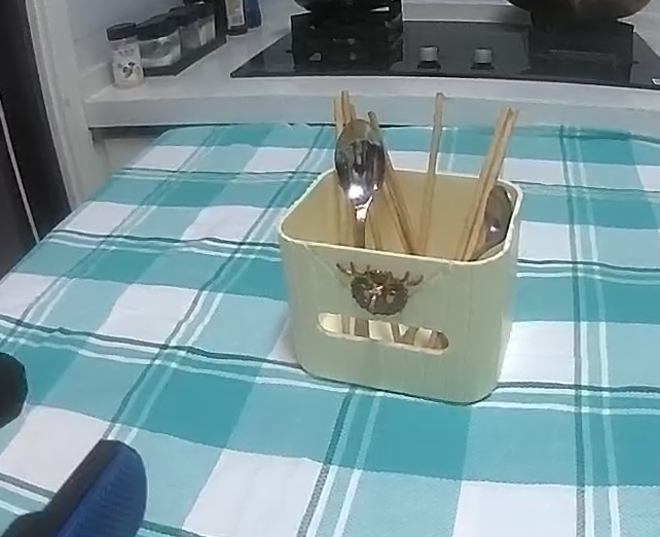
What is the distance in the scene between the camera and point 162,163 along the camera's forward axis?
2.870ft

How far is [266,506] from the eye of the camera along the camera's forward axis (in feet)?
1.258

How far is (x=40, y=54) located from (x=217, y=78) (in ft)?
1.004

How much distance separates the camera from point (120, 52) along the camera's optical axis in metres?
0.997

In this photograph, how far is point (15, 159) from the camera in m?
1.021

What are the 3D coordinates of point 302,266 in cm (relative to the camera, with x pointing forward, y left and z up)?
(43.0, 1.9, 0.1)

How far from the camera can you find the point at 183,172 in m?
0.840

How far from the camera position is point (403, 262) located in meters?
0.394

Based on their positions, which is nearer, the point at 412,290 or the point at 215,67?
the point at 412,290

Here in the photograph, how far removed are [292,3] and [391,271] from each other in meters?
1.182

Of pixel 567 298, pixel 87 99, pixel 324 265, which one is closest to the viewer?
pixel 324 265

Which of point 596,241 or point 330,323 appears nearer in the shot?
point 330,323

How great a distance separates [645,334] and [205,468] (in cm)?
36.2

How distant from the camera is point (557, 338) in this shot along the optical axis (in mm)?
488

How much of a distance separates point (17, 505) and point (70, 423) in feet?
0.277

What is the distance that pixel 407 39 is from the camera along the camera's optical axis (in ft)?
3.737

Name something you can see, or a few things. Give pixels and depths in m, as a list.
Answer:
- cream utensil box (400, 302): 0.410 m

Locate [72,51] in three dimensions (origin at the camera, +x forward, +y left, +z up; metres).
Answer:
(0.949, 0.436, 0.354)
